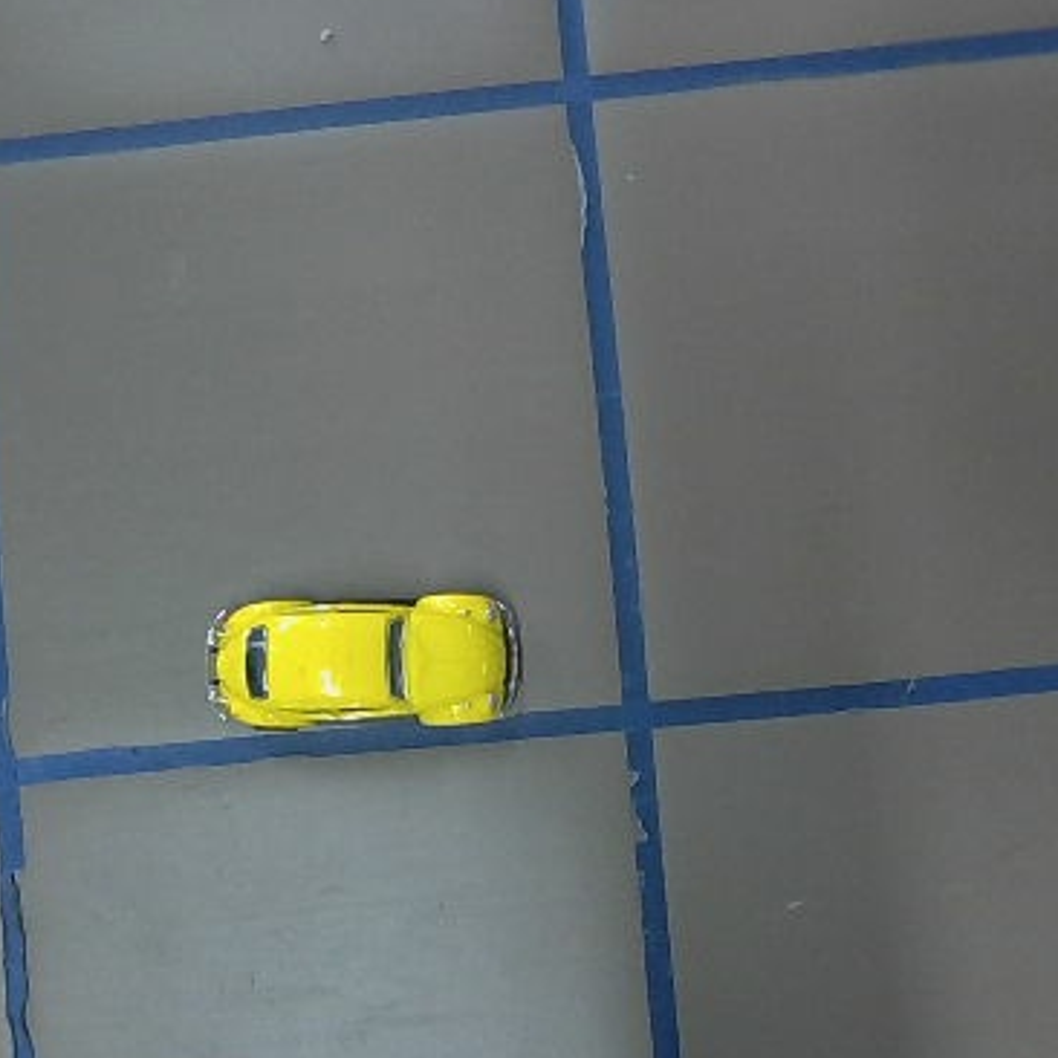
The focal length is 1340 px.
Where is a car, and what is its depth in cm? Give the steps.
Location: (293, 666)
Edge pixels: (208, 666), (517, 657)
Apparent size = sqrt((517 - 208)**2 + (666 - 657)**2) = 309 px
Actual size ~ 11.2 cm
Distance = focal length * actual size / apparent size = 1340 * 11.2 / 309 = 48.6 cm
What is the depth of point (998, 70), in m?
0.503
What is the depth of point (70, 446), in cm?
51.4
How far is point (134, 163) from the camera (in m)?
0.516
